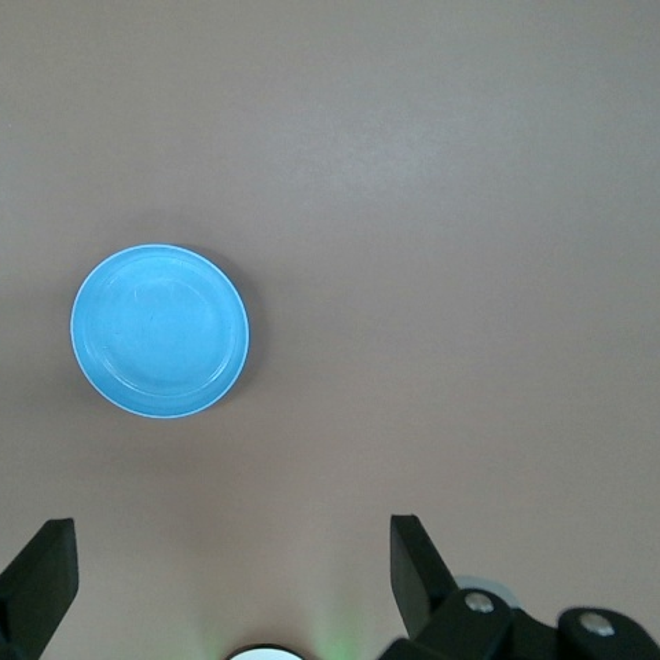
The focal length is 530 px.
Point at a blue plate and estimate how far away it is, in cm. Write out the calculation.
Position in the image: (160, 330)
Endpoints: (70, 332), (249, 332)
Apparent size = 249 - 70 = 179 px
Physical size ≈ 19.9 cm
Depth = focal length × physical size / apparent size = 530 × 19.9 / 179 = 58.9 cm
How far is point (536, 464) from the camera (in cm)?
63.4
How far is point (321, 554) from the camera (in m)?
0.671
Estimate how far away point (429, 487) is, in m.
0.646
